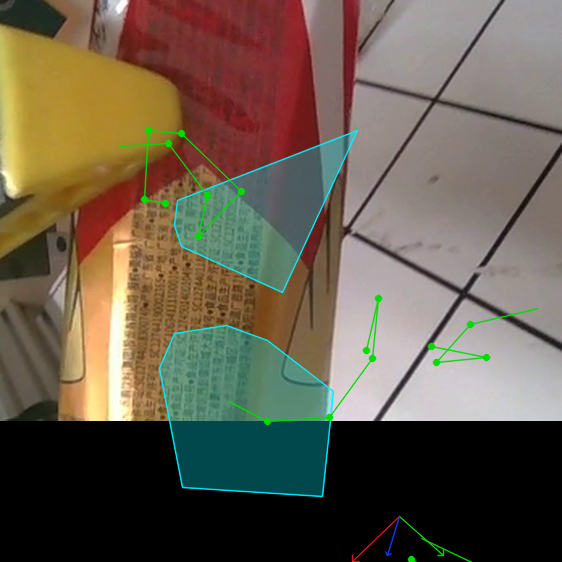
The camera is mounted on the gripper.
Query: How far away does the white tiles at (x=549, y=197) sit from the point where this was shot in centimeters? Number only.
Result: 32.3
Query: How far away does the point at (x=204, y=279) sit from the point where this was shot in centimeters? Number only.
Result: 14.1
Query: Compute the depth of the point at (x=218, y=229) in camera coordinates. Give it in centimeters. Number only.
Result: 14.3
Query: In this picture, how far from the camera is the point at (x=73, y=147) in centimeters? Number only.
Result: 13.3
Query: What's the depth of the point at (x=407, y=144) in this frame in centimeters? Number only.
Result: 41.0
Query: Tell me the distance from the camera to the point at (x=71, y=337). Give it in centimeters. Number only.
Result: 14.7
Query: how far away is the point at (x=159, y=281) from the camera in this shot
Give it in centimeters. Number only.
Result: 14.1
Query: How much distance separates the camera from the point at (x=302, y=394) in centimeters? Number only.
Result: 14.8
